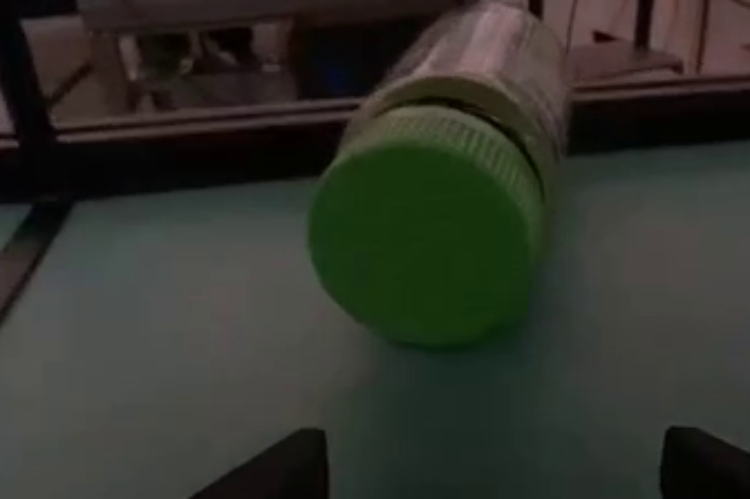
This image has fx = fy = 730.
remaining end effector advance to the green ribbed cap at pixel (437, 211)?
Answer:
~0.032 metres
